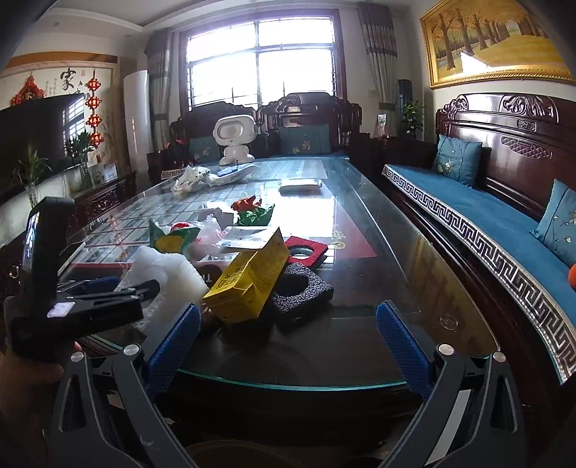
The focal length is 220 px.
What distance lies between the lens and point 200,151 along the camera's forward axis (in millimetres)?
2136

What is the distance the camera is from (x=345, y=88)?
6.267ft

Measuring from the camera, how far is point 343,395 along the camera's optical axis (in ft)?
0.457

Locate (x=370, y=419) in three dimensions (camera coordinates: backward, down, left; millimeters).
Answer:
(-122, 137, -65)

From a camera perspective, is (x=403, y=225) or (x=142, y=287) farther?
(x=403, y=225)

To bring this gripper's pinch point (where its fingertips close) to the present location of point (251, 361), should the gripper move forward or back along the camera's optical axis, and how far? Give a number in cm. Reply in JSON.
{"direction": "forward", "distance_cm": 4.3}

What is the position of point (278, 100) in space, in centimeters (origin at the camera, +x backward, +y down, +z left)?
(-202.7, -151.9, 8.8)

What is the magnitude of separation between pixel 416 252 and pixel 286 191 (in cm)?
41.5

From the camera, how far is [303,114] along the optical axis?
2.037 metres

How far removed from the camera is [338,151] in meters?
2.087

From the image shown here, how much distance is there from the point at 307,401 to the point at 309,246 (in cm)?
22.3

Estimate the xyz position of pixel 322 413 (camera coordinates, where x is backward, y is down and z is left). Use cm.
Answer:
(-13.1, 13.1, -2.7)

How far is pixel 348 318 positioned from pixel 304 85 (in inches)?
102.77

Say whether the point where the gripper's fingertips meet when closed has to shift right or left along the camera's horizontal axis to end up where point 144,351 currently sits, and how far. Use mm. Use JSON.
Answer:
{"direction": "left", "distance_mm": 55}

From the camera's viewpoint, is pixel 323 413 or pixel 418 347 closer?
pixel 418 347

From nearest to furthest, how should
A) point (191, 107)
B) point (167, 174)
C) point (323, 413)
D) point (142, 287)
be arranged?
point (323, 413), point (142, 287), point (167, 174), point (191, 107)

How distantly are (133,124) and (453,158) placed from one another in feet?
10.386

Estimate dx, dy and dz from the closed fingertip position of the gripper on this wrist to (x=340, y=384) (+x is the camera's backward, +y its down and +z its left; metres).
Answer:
(-0.018, 0.077, -0.042)

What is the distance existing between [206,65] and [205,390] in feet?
10.072

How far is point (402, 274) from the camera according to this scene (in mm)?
266

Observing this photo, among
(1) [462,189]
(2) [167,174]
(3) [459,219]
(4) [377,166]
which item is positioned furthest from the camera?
(2) [167,174]

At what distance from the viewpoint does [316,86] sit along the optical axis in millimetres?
2040

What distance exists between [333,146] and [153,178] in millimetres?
1901

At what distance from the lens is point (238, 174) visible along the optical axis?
766 mm

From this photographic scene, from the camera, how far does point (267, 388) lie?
0.149 m

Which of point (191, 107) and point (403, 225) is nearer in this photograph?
point (403, 225)

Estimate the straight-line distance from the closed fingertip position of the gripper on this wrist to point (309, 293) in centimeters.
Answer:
9.8
